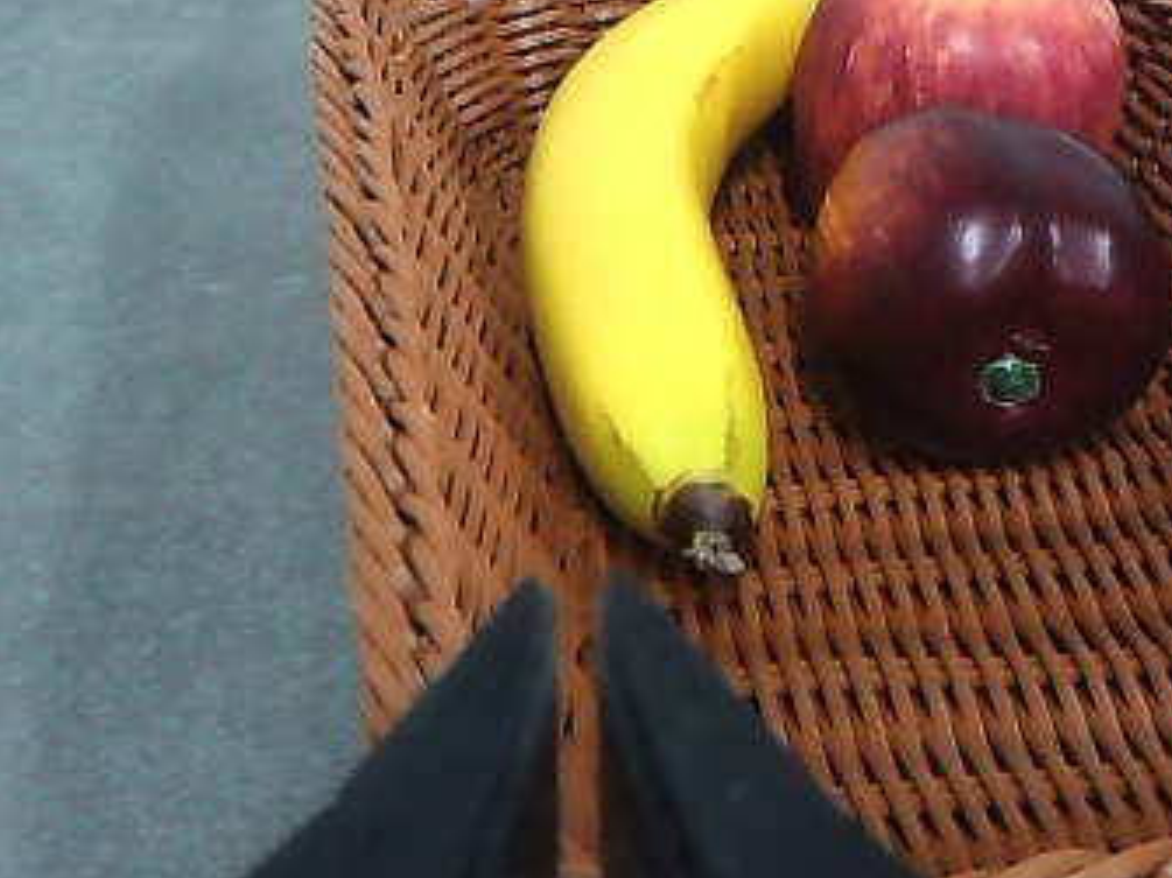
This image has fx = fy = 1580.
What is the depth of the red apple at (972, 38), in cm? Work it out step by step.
Actual span: about 6.5 cm
Opposite edges: (799, 64), (1118, 18)
Span in the image = sqrt((1118 - 799)^2 + (64 - 18)^2) = 322 px
Distance from the camera = focal length * actual span / span in the image = 1580 * 6.5 / 322 = 31.9 cm
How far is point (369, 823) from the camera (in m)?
0.086
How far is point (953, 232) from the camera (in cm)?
27.2
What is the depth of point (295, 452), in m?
0.314
